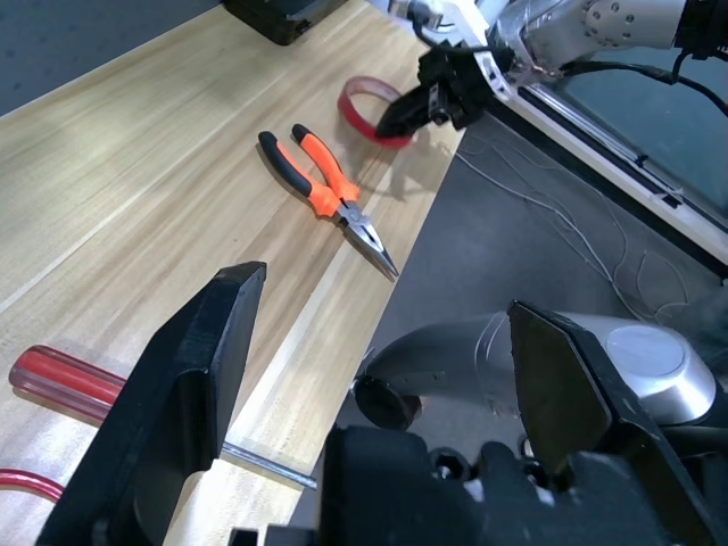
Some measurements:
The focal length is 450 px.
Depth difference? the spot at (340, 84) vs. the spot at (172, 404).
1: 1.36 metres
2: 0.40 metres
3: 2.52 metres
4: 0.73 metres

2

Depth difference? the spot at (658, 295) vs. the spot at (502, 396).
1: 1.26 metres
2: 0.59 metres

1

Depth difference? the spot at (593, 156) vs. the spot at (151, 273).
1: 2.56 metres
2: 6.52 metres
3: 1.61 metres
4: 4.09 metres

3

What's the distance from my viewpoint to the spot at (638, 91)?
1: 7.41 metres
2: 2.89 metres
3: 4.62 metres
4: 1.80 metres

4

